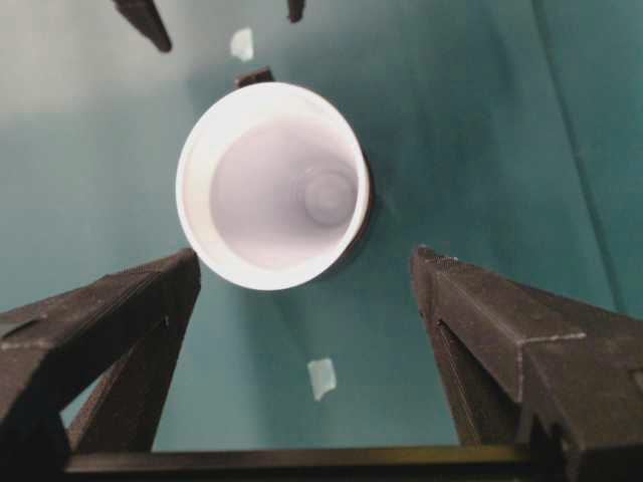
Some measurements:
Jaw opening for the cup?
[A] 5.2 centimetres [B] 7.7 centimetres

B

